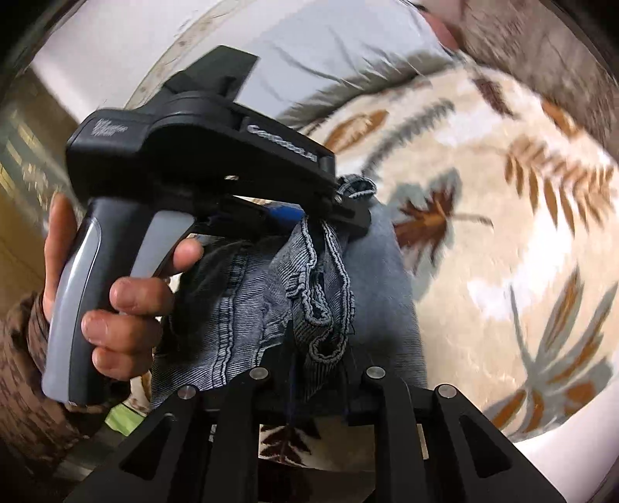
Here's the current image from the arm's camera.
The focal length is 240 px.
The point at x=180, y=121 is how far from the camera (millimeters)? Roughly 54 millimeters.
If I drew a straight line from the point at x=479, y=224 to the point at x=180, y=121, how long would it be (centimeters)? About 19.7 centimeters.
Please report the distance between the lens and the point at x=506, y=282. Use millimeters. Maybe 119 millimeters.
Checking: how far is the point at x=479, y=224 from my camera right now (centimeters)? Estimated at 15.2 centimeters.
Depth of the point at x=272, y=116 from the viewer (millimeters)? Roughly 459 millimeters.
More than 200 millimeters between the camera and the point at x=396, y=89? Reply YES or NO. YES
